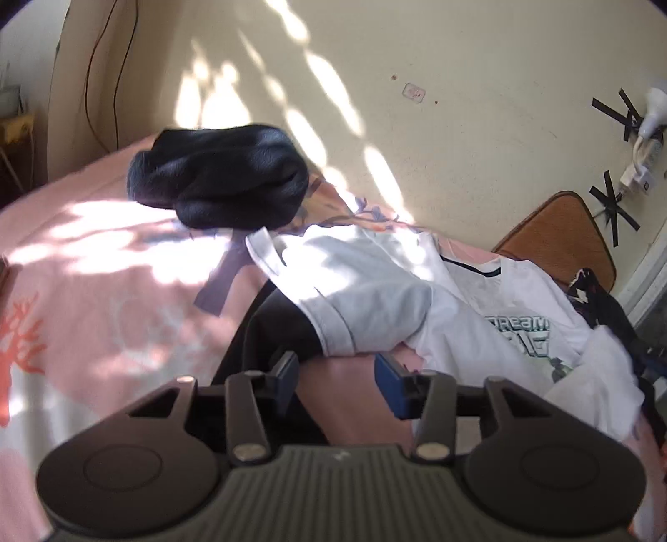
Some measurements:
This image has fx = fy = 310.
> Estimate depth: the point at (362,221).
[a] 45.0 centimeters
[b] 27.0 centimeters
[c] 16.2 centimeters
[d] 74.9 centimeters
a
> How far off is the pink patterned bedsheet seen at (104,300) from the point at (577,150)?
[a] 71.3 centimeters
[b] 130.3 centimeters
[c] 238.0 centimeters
a
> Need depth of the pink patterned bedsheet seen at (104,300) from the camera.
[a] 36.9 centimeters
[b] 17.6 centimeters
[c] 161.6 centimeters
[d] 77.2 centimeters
b
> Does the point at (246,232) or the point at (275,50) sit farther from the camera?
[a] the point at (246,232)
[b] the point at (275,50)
b
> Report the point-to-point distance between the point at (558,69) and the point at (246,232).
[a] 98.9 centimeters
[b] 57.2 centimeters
b
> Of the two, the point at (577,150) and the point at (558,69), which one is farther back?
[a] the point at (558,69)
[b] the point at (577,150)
b
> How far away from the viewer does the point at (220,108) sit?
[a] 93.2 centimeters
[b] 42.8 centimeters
b
